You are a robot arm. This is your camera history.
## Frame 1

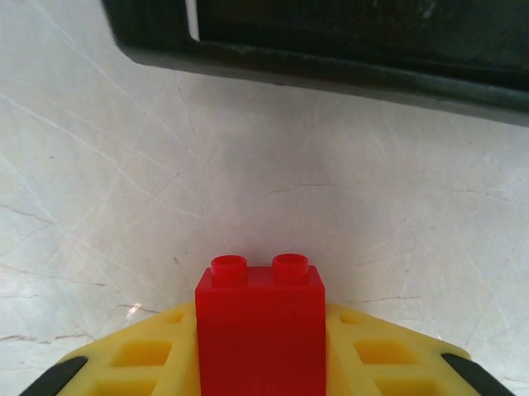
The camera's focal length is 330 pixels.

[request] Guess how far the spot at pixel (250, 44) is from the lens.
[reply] 5.7 centimeters
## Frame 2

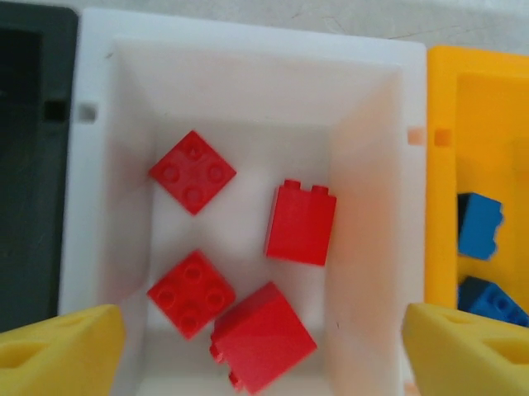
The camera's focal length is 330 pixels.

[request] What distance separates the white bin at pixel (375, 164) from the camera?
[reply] 13.2 centimeters
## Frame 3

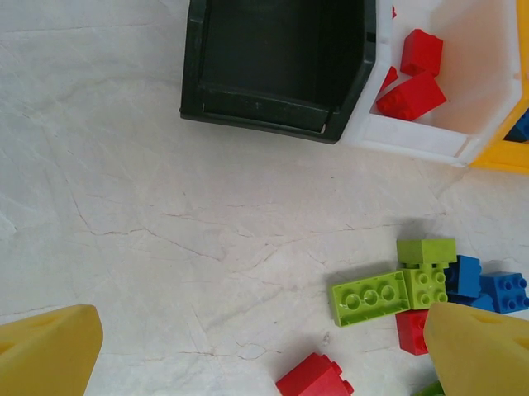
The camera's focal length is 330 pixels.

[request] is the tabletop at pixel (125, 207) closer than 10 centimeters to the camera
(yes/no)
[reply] no
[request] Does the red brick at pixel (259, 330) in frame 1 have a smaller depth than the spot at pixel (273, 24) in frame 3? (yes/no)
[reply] yes
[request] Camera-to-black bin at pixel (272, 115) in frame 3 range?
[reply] 23.4 centimeters
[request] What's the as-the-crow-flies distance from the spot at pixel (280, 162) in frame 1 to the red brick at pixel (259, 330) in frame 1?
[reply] 4.5 centimeters
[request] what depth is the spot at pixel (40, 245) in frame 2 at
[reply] 9.9 centimeters
